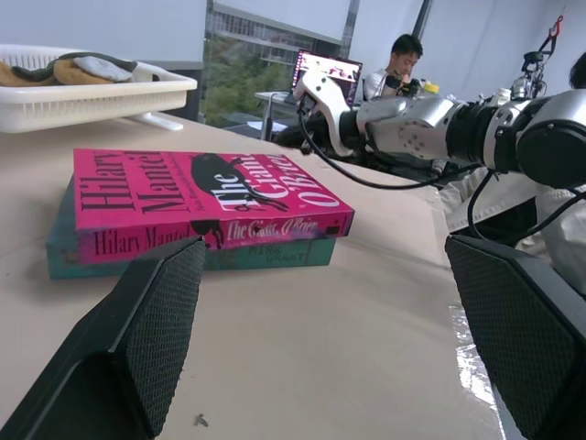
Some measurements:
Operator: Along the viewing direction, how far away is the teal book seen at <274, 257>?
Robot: 331 mm
